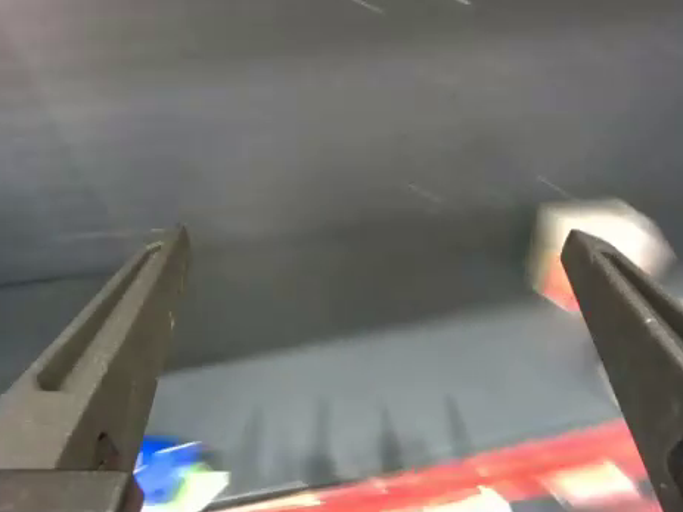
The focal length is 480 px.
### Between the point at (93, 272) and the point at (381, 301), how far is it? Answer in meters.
0.359

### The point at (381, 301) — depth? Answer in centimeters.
53.0

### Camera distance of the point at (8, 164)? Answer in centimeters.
51.2

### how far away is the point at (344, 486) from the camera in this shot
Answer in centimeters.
40.8

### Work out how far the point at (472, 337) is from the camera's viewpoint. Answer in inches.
19.5

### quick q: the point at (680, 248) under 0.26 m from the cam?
No

